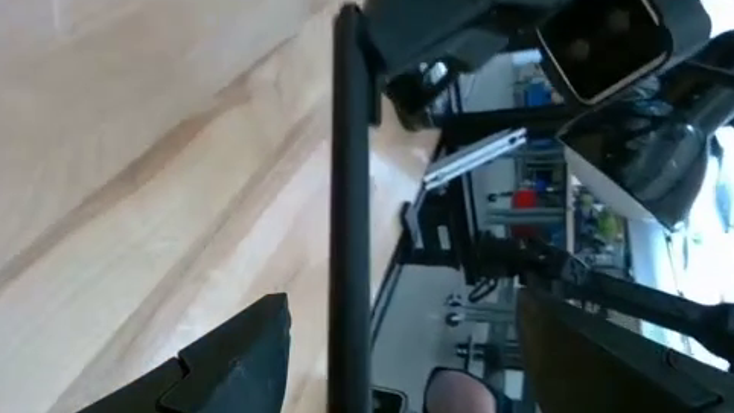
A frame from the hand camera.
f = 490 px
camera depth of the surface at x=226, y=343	7.8 centimetres
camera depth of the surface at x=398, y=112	49.1 centimetres
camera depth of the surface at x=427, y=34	14.3 centimetres
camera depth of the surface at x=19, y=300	14.8 centimetres
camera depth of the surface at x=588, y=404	7.8 centimetres
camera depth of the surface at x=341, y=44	13.5 centimetres
